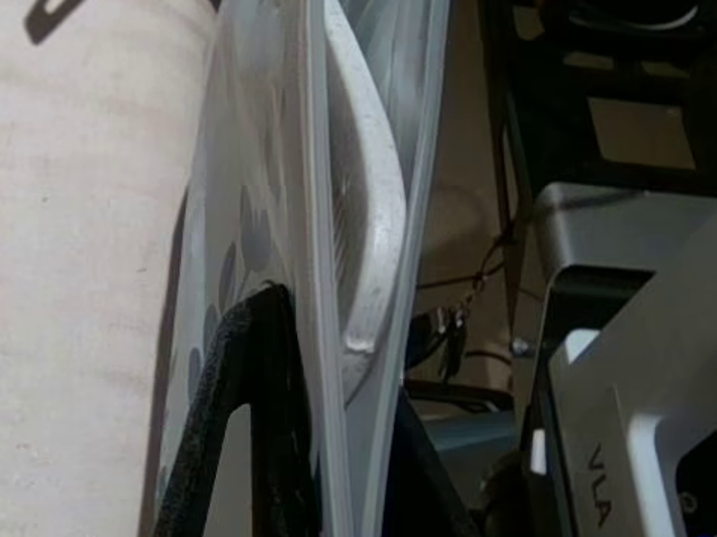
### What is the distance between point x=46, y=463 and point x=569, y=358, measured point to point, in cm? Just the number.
30.7

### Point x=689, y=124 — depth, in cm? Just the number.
60.4

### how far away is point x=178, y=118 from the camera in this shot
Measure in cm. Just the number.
29.9

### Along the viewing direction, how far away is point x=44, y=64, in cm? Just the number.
29.3

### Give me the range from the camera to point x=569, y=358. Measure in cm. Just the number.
47.7

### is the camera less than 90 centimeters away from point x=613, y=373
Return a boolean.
true

